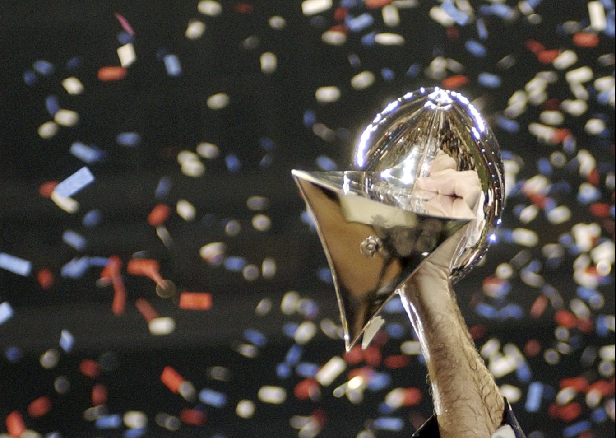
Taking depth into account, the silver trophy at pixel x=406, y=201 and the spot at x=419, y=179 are 0.05 meters apart.
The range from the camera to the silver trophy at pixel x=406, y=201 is 1.30 meters.
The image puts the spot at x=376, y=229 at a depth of 1.28 meters.
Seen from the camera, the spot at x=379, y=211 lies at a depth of 1.27 meters.
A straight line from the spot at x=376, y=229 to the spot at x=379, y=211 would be 0.02 meters long.
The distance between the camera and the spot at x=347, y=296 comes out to 1.29 meters.
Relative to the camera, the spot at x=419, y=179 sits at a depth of 1.34 meters.
